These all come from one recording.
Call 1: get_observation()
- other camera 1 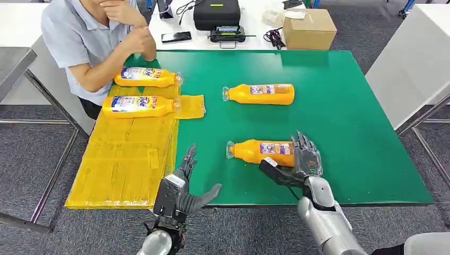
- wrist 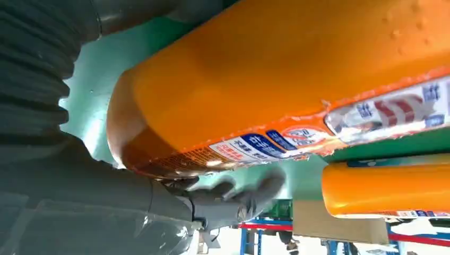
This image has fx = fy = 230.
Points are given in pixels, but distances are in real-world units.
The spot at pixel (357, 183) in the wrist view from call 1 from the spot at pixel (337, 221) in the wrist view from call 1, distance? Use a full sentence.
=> The distance of the spot at pixel (357, 183) in the wrist view from call 1 from the spot at pixel (337, 221) in the wrist view from call 1 is about 15.7in.
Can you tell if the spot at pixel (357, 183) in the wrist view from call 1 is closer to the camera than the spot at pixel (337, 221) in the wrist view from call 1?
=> yes
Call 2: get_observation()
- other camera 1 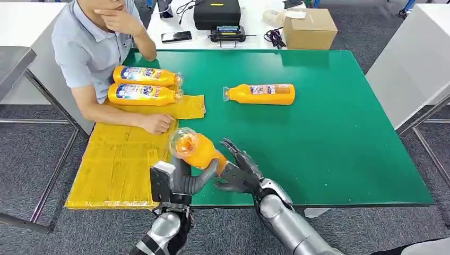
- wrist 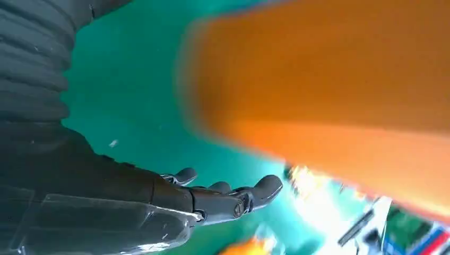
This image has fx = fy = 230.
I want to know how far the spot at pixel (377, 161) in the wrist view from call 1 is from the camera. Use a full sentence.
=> From where the picture was taken, the spot at pixel (377, 161) in the wrist view from call 1 is about 11.2in away.
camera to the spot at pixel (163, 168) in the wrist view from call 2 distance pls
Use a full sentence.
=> In camera coordinates, the spot at pixel (163, 168) in the wrist view from call 2 has a depth of 9.8in.
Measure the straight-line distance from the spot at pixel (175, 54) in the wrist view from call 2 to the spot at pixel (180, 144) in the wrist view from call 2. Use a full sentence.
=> Going straight from the spot at pixel (175, 54) in the wrist view from call 2 to the spot at pixel (180, 144) in the wrist view from call 2 covers 3.7in.
